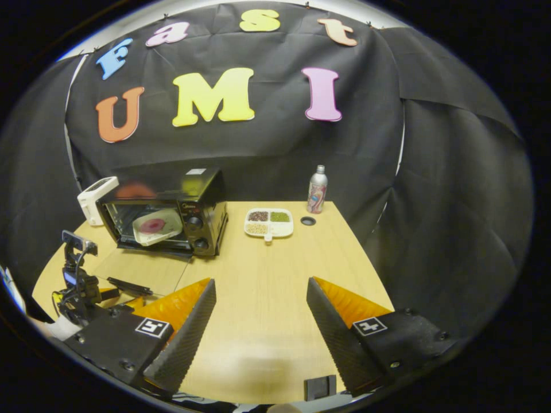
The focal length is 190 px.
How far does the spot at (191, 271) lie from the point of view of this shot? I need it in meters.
0.397 m

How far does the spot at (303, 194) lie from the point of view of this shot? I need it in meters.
0.806 m

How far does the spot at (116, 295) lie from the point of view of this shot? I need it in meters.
0.250 m

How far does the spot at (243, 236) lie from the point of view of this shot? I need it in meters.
0.536 m

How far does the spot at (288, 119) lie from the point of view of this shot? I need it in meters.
0.651 m

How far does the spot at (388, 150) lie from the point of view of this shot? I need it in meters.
0.694 m

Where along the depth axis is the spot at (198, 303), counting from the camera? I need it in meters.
0.097 m

